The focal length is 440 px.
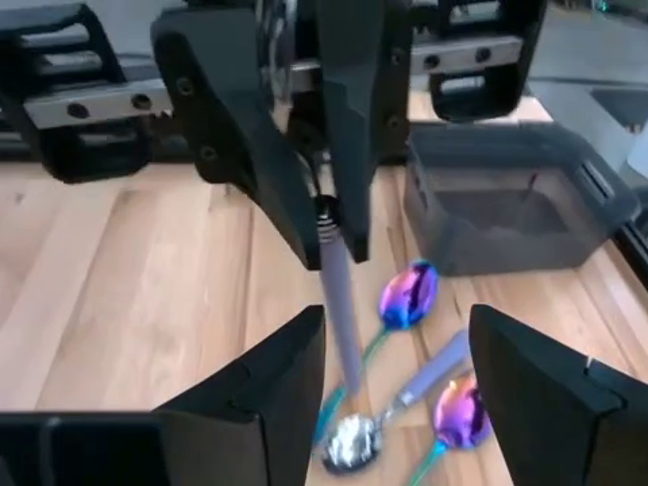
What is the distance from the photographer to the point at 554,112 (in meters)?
2.34

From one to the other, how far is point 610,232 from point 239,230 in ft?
1.17

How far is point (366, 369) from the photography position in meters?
0.34

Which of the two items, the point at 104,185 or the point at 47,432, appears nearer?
the point at 47,432

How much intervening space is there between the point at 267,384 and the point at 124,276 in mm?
368

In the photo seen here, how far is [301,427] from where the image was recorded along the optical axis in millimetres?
79

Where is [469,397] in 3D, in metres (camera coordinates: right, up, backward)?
(0.103, -0.109, -0.300)

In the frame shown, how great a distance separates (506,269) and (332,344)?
187mm

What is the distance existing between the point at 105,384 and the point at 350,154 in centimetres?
29.7

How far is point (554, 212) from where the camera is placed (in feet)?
1.58

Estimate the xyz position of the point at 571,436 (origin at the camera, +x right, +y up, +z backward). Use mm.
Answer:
(38, -29, -62)

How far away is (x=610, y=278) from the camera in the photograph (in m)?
0.41

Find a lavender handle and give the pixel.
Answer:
(338,324)

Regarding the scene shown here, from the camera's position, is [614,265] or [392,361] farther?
[614,265]

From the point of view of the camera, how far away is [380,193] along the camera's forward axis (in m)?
0.49

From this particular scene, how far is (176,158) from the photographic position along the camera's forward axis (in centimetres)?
50.2

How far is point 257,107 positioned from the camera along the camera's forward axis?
0.12 m

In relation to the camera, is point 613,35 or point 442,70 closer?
point 442,70
